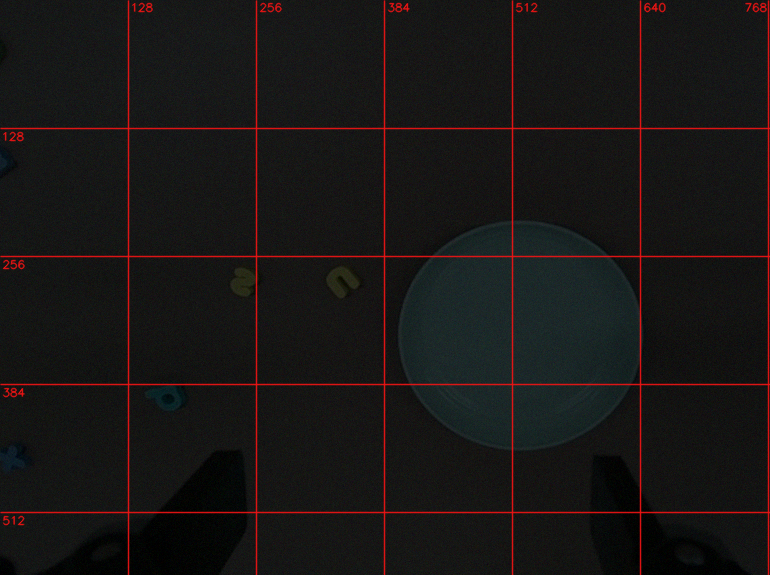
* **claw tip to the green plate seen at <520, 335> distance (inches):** 13
